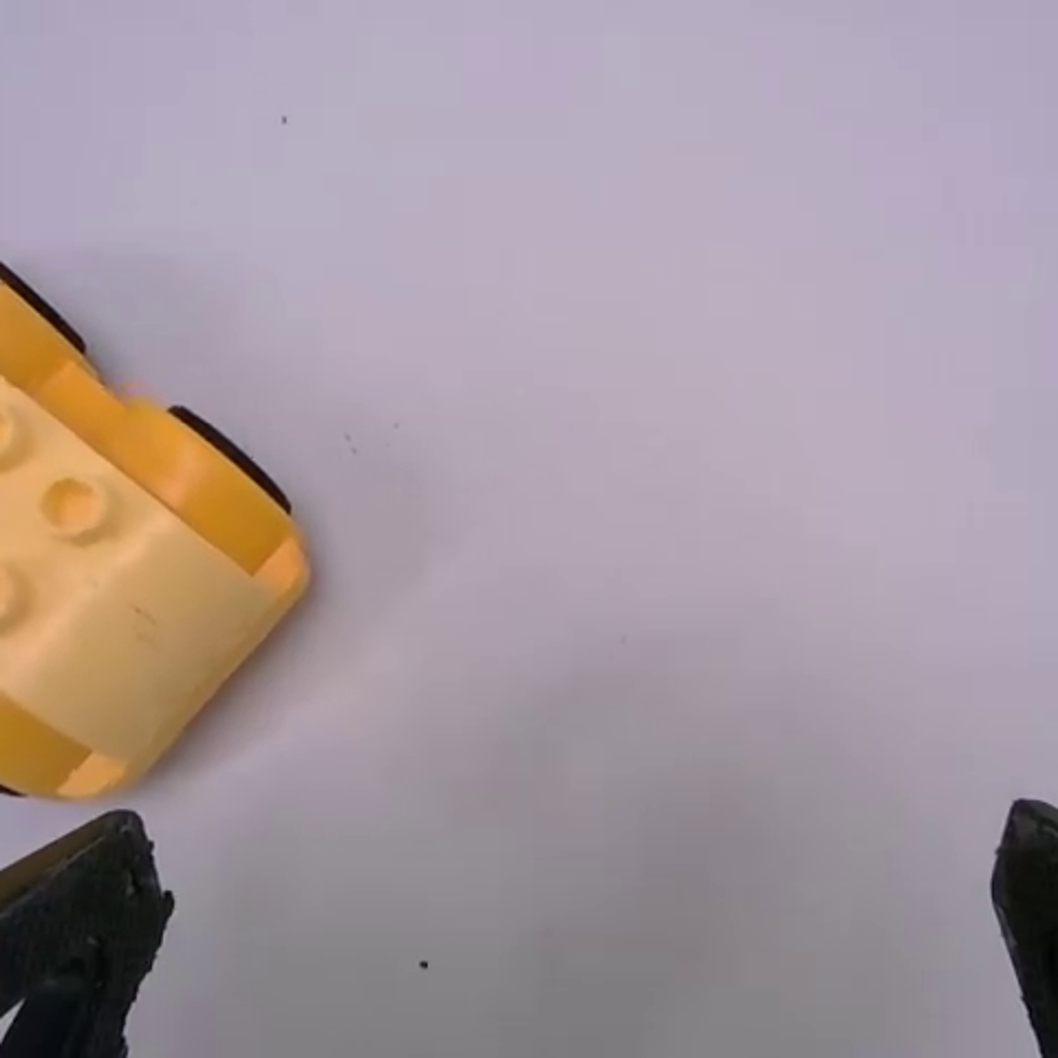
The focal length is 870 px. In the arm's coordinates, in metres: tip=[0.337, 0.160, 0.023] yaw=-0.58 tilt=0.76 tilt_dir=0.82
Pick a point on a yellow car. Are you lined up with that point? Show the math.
Yellow car: pixel (80, 556)
Where the gripper would land, going straight down: (523, 835)
Offset right in the image ≈ -0.065 m
Offset up in the image ≈ 0.039 m
Image right, in the arm's axes = (cos(yaw), sin(yaw)) = (cos(-0.58), sin(-0.58)) = (0.836, -0.548)
Image up, in the arm's axes = (-sin(yaw), cos(yaw)) = (0.548, 0.836)
Move = offset right · image right + offset up · image up = -0.065 · (0.836, -0.548) + 0.039 · (0.548, 0.836) = (-0.033, 0.068) m
New position = tip + move = (0.337, 0.160) + (-0.033, 0.068) = (0.304, 0.228) m
Distance to move = √((-0.033)² + 0.068²) = 0.076 m
Lined up (within 0.02 m)? 0.076 ≥ 0.02, so no
